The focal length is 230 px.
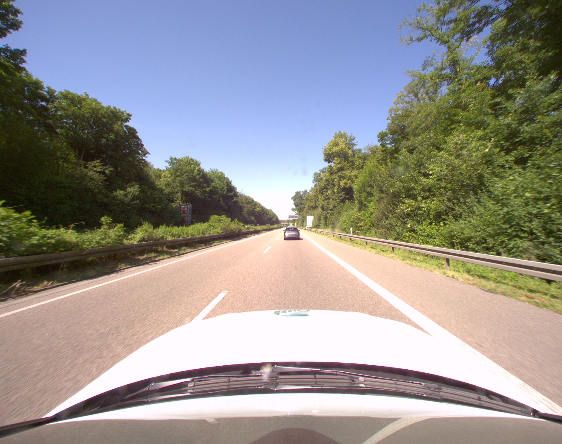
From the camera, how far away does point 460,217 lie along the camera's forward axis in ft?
32.6

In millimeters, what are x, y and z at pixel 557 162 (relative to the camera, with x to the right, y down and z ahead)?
(8697, -1840, 6796)

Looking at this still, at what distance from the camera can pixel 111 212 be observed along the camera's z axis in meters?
30.8

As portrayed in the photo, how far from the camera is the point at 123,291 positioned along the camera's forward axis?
18.3 feet

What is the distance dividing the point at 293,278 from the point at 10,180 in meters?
27.4

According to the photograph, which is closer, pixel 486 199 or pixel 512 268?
pixel 512 268

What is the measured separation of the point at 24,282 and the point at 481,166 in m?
16.8

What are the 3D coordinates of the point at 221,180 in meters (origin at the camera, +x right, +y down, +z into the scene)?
(-18.99, -13.17, 73.70)

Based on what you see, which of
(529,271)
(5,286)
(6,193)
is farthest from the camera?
(6,193)

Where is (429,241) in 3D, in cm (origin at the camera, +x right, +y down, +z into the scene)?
(779, 103, 1152)

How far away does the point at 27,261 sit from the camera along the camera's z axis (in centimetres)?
610

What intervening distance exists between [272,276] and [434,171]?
10.2 meters

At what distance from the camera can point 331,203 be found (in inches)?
1763

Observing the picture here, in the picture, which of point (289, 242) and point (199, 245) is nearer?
point (199, 245)

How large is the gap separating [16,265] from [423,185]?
55.4 feet

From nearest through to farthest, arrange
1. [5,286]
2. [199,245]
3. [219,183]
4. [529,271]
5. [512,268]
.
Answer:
1. [529,271]
2. [512,268]
3. [5,286]
4. [199,245]
5. [219,183]

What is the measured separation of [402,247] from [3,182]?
31715mm

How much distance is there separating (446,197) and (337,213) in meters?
28.8

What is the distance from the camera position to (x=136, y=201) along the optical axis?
35.7 meters

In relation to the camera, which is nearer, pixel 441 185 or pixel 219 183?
pixel 441 185

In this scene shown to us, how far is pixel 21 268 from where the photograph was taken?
5896mm

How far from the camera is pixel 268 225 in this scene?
69133 mm

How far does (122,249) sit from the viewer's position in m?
9.38
